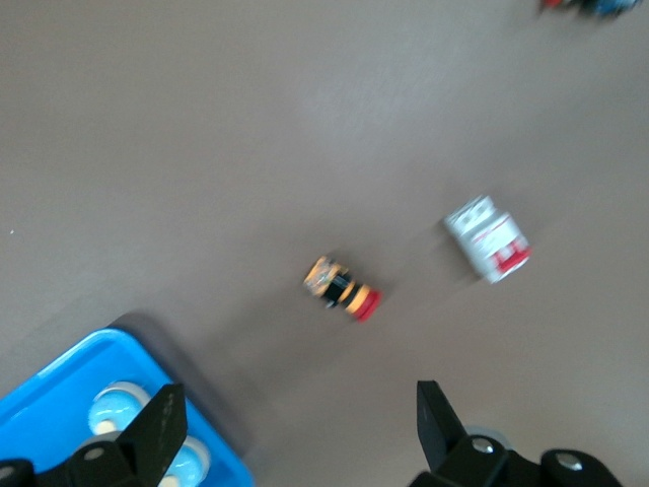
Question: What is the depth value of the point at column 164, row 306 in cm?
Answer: 44.0 cm.

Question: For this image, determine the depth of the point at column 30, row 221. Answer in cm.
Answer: 42.5 cm.

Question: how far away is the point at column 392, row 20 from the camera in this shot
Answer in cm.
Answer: 38.4 cm.

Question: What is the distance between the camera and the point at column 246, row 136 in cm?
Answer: 40.6 cm.

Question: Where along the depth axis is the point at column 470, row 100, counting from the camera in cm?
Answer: 39.6 cm.

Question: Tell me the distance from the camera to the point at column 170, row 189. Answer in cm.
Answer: 41.7 cm.

